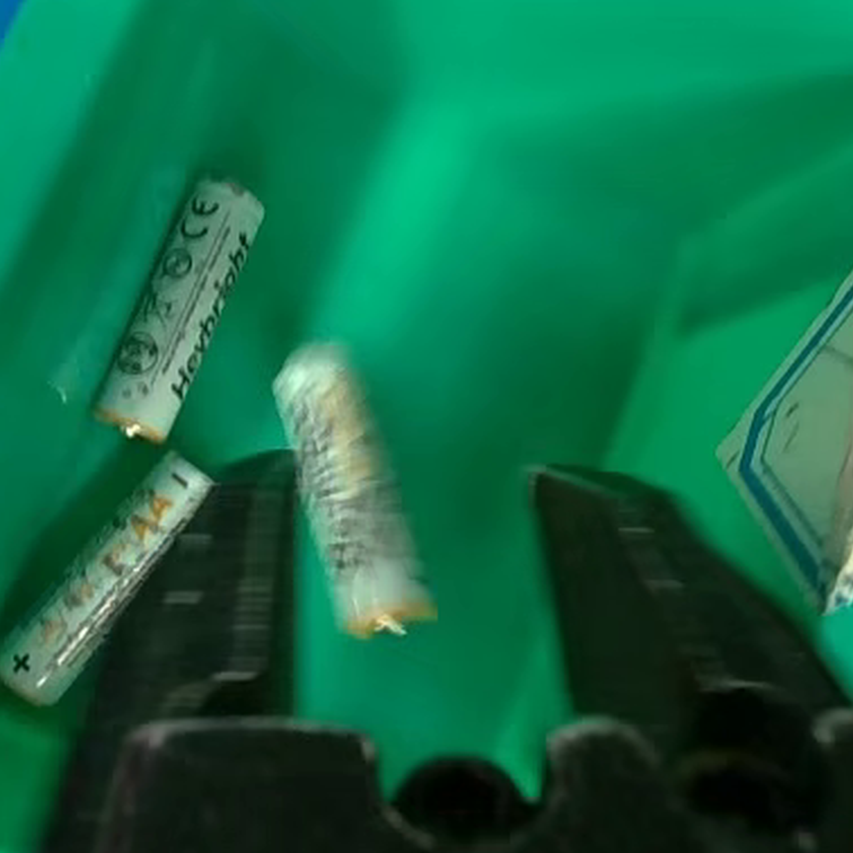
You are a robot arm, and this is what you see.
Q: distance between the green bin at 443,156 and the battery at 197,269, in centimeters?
5.7
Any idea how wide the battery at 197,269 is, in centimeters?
1.3
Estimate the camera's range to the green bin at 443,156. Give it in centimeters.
17.5
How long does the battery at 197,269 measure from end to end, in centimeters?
4.6
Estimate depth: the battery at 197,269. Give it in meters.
0.153
